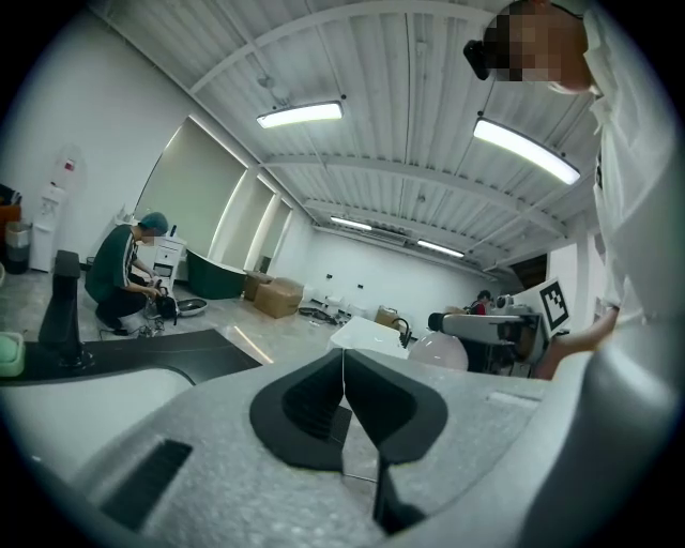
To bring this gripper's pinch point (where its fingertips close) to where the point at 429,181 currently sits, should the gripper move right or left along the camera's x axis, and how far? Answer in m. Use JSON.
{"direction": "right", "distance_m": 1.219}

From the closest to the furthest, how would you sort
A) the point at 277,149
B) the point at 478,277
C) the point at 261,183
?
the point at 277,149
the point at 261,183
the point at 478,277

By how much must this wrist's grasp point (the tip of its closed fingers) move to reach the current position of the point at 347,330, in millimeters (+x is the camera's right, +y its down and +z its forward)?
(30, 634, 1591)

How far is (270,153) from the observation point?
2757mm

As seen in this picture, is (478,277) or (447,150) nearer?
(447,150)

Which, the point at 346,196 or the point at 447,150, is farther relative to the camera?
the point at 346,196

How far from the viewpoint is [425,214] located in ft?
10.64

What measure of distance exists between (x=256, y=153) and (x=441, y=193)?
3540 millimetres

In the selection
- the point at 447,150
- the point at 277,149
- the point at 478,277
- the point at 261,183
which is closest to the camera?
the point at 447,150

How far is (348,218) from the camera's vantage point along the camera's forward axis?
14.982ft

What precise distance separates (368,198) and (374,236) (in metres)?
1.52

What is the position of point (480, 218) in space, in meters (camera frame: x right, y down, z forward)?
(2.624, -0.942, 2.504)

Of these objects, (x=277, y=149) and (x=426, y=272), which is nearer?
(x=277, y=149)

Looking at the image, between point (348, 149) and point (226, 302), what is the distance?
131.94 inches

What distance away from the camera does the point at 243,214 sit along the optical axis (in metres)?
3.21

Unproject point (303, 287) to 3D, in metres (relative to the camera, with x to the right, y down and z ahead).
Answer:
(-0.909, 0.444, 3.548)

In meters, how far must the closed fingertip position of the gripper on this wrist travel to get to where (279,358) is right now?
1.99

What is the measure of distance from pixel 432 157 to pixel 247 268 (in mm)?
4426

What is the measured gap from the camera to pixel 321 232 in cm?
538.4

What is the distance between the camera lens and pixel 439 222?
3.27 metres

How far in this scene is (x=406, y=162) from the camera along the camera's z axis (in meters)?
2.05

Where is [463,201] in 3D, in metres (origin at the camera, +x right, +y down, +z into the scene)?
(2.082, -1.145, 2.311)

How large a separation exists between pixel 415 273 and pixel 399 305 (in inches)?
42.00

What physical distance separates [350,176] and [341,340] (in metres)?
2.86

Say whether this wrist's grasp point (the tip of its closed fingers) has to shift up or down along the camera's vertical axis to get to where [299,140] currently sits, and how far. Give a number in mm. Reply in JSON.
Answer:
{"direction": "up", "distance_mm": 2186}

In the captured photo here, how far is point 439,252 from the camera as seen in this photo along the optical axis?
4436 mm

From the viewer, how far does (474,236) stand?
3.14 meters
